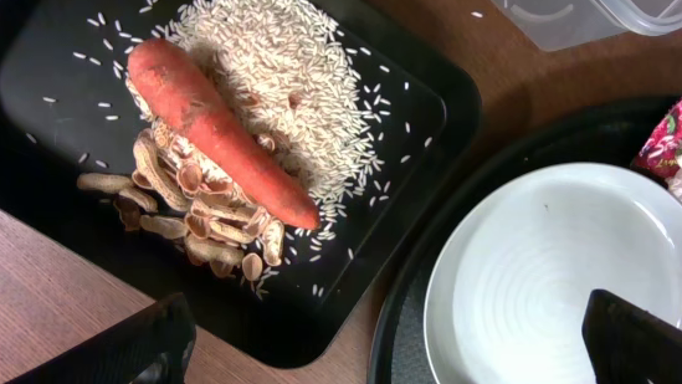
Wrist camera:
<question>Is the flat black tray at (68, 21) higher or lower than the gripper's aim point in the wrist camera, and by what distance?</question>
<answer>4.9cm up in the wrist view.</answer>
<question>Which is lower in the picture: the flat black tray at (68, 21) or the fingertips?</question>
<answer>In the picture, the fingertips appear lower than the flat black tray at (68, 21).</answer>
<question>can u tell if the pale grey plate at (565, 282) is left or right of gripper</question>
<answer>Hmm, right.</answer>
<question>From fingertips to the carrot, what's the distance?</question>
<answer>Approximately 15.1cm.</answer>
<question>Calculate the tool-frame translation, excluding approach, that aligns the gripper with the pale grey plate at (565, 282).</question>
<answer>Shift 11.4cm right and 11.0cm down.</answer>
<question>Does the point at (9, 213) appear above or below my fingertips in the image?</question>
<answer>The point at (9, 213) appears above the fingertips in the image.</answer>
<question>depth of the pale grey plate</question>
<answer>Maybe 26.4cm.</answer>
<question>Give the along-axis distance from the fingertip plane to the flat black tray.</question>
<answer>17.1cm more.</answer>
